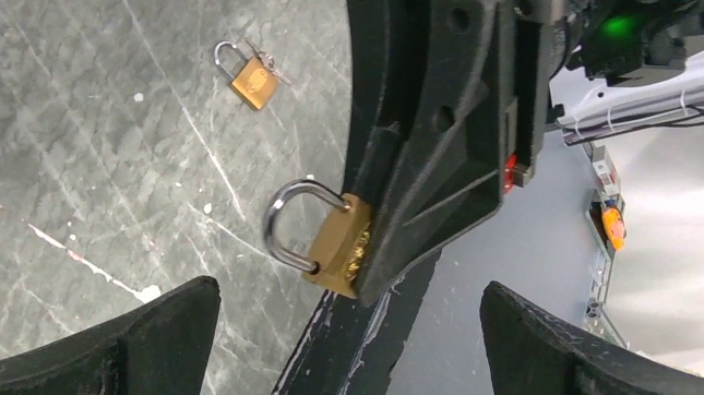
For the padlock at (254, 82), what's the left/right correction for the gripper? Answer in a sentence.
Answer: Measured sideways from the fingers, the position of the padlock at (254, 82) is 93 mm to the left.
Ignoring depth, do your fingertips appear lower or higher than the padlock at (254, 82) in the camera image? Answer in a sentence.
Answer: The fingertips are lower in the camera image.
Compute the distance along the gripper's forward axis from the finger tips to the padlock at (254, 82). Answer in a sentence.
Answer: The padlock at (254, 82) lies ahead of the gripper tips, along the gripper axis, by 270 mm.
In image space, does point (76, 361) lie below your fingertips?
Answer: Yes.
